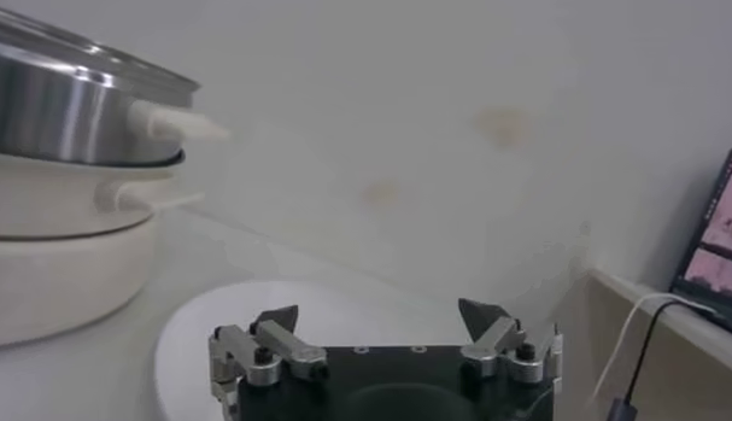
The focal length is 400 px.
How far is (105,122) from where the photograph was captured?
273 millimetres

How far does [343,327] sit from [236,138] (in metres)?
0.372

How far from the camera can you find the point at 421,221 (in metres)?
0.692

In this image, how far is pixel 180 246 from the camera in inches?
21.35

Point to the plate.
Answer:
[204, 340]

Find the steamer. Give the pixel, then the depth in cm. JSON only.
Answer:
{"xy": [58, 111], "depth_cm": 24.9}

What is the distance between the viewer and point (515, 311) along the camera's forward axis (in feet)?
2.378

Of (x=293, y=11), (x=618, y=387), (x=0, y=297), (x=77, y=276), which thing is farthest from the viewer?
(x=293, y=11)

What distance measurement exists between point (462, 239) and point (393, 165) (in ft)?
0.581

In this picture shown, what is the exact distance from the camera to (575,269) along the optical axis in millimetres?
710

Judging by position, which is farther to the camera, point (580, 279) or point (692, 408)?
point (580, 279)

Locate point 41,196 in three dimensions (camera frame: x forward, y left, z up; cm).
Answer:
(25.7, 21.4, 1.0)

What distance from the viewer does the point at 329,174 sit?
67.6 cm

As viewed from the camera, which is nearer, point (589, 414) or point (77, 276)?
point (77, 276)

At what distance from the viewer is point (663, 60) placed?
639 millimetres

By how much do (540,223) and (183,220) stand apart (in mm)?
601

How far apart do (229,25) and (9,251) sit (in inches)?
19.55

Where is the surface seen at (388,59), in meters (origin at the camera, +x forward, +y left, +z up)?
(0.643, -0.037, 0.242)

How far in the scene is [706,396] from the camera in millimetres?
441
